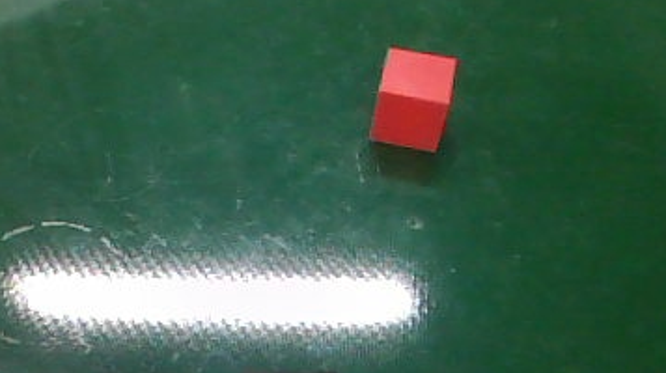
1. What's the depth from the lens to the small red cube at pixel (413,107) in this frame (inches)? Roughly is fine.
Maybe 18 inches.
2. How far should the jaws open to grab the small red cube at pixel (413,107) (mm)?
34 millimeters
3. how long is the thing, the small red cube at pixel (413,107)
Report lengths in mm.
close to 48 millimeters
